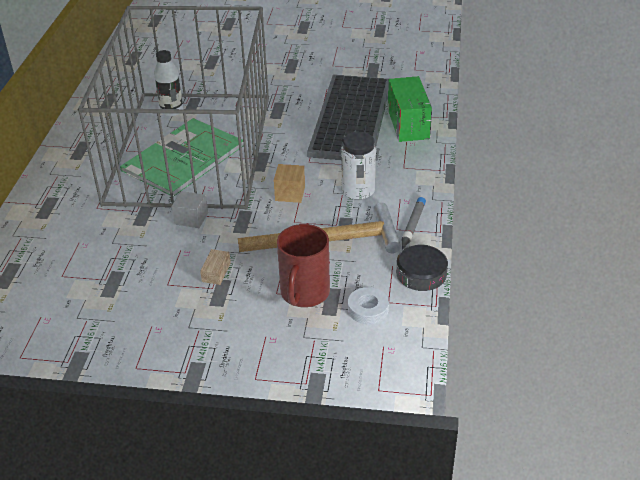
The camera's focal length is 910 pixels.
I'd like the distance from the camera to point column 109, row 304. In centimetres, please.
approximately 149 cm

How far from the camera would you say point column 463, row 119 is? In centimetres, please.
approximately 297 cm

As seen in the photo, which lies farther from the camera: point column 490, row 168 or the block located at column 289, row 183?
point column 490, row 168

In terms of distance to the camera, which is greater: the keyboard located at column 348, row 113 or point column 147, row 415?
the keyboard located at column 348, row 113

